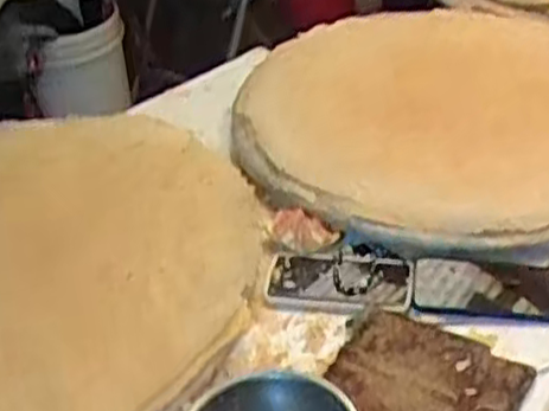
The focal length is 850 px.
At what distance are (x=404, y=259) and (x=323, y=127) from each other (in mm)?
237

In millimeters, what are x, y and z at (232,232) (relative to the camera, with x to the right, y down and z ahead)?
(-51, 33, 1048)

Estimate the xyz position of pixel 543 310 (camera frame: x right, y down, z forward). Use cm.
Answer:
(29.5, 11.6, 92.1)

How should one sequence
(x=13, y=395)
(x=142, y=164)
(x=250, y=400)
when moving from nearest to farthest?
1. (x=250, y=400)
2. (x=13, y=395)
3. (x=142, y=164)

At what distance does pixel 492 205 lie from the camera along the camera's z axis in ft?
3.431

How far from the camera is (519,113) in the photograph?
1.183 metres

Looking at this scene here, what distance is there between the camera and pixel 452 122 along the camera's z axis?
115.0 cm

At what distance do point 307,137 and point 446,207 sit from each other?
0.207m

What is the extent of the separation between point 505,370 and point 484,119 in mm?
437

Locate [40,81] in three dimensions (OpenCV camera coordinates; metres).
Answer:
(-0.662, -0.353, 2.419)

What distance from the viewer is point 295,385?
77.4 centimetres

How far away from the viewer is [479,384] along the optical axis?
833mm

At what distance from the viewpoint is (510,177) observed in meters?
1.073

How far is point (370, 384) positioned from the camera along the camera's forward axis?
83.5 centimetres

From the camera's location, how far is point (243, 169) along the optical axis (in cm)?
111.6

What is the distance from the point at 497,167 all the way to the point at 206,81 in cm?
49.0

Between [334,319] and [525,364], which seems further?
[334,319]

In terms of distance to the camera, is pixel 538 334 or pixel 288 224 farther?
pixel 288 224

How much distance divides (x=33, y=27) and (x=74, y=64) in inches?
7.74

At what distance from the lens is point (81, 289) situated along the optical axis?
99.2cm

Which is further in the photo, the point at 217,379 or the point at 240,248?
the point at 240,248

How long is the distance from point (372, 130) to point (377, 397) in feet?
1.332

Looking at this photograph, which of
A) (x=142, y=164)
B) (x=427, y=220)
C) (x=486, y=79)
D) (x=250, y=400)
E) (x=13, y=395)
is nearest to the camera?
(x=250, y=400)
